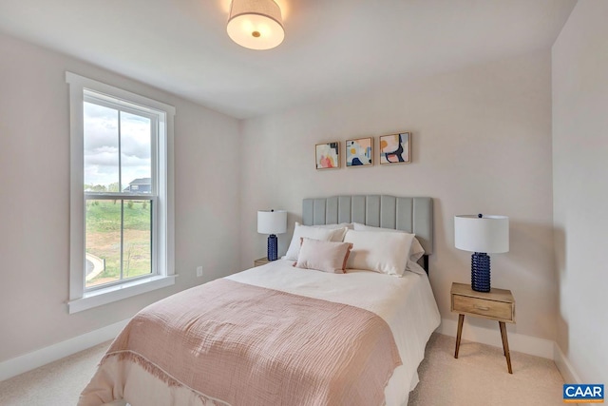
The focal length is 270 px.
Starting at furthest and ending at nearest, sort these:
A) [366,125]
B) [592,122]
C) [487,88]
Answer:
1. [366,125]
2. [487,88]
3. [592,122]

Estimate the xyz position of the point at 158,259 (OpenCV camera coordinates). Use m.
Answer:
(-1.67, 0.64, 3.12)

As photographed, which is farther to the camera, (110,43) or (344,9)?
(110,43)

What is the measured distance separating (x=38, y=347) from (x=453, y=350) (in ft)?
11.2

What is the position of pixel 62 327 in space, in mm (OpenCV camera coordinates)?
(-2037, 1049, 2293)

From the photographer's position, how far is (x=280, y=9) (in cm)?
170

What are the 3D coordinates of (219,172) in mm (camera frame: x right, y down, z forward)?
(-1167, -422, 3777)

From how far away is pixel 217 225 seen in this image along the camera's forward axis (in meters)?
3.75

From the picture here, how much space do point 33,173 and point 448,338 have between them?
151 inches

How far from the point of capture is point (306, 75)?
2.67 metres

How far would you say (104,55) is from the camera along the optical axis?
7.52ft

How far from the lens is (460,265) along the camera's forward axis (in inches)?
102

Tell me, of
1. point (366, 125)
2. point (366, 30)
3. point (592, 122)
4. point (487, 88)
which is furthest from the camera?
point (366, 125)

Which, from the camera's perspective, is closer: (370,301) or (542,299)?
(370,301)

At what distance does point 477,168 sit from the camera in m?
2.52

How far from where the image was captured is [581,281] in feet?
5.64

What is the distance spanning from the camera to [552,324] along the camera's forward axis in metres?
2.25

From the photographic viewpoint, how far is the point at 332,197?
128 inches

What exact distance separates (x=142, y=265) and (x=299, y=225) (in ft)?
5.86

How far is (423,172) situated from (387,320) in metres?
1.74

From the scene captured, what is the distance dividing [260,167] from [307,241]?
1.66m

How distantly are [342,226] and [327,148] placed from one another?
3.24 ft

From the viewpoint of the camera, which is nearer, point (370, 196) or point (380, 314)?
point (380, 314)
